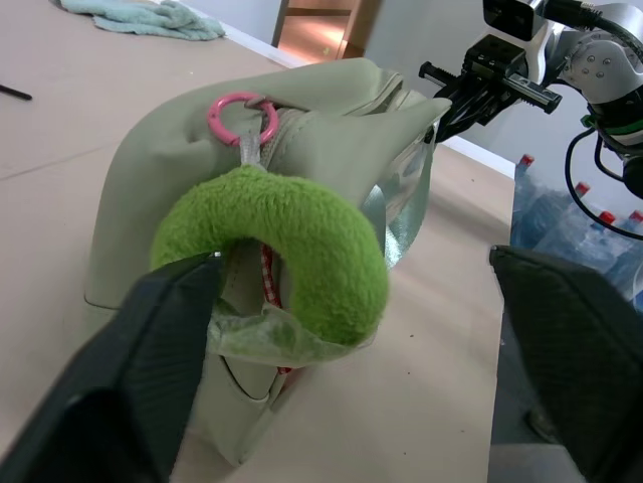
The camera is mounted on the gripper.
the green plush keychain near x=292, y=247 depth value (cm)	8.9
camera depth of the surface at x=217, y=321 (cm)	10.6
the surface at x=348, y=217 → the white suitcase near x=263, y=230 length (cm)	Not found.
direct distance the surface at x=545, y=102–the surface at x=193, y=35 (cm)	56.3
